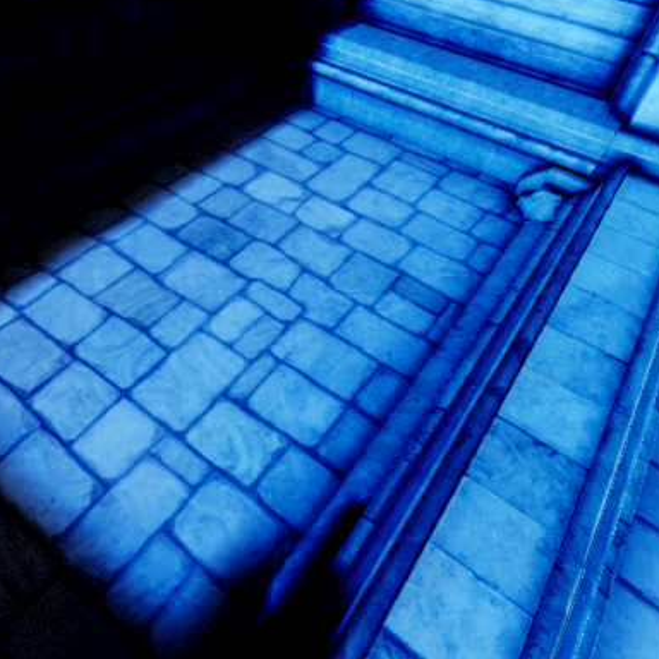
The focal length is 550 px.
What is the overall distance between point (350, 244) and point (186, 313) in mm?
1207

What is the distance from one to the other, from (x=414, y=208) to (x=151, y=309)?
79.5 inches

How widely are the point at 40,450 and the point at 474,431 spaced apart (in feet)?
6.27

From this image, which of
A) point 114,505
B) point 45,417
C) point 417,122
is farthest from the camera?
point 417,122

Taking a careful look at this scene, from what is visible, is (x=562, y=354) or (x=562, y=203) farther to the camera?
(x=562, y=203)

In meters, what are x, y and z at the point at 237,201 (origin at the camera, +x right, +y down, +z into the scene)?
(-0.66, -0.91, 3.76)

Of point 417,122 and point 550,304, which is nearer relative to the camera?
point 550,304

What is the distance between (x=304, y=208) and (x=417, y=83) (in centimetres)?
152

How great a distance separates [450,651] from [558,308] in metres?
1.74

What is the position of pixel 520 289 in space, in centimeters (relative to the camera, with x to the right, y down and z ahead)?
(105, -25, 326)

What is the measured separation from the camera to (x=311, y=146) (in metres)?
4.34

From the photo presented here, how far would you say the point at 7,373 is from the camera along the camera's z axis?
2629 mm

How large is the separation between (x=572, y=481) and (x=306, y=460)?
108 cm

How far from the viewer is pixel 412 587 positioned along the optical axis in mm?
1997

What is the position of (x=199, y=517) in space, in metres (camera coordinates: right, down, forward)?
(-0.57, 0.79, 2.37)

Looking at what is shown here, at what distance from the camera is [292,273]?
338 centimetres

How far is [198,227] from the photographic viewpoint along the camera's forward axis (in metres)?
3.54

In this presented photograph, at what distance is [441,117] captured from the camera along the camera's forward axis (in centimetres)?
423

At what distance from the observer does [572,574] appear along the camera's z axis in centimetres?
209

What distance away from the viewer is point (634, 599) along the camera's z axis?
2491 millimetres

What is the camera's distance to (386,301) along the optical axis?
3.35m

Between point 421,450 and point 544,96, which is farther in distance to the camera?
point 544,96

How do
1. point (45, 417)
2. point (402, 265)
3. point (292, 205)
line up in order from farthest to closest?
1. point (292, 205)
2. point (402, 265)
3. point (45, 417)
